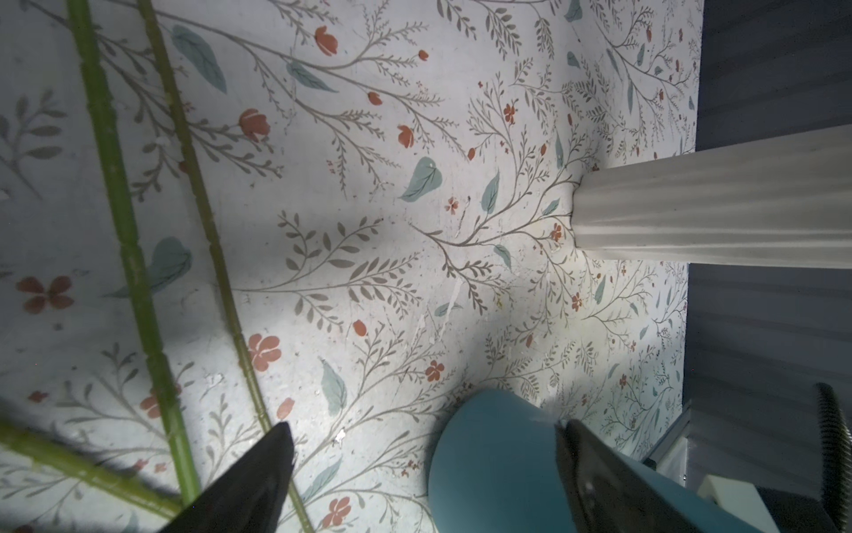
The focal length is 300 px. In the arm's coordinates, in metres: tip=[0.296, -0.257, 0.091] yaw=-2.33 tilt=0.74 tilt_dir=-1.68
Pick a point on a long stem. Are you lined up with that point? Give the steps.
Long stem: at (102, 112)
Spot straight below the gripper: (335, 366)
Gap right in the image: about -0.080 m
Gap up in the image: about 0.100 m
Image right, in the arm's axes = (cos(yaw), sin(yaw)) = (cos(-2.33), sin(-2.33)) = (-0.688, -0.725)
Image up, in the arm's axes = (-sin(yaw), cos(yaw)) = (0.725, -0.688)
Move = gap right * image right + gap up * image up = -0.080 * (-0.688, -0.725) + 0.100 * (0.725, -0.688) = (0.128, -0.011) m
Target = tip + move = (0.296, -0.257) + (0.128, -0.011) = (0.424, -0.268) m
Length of the move = sqrt(0.128^2 + (-0.011)^2) = 0.128 m
Lined up (within 0.02 m)? 0.128 >= 0.02, so no
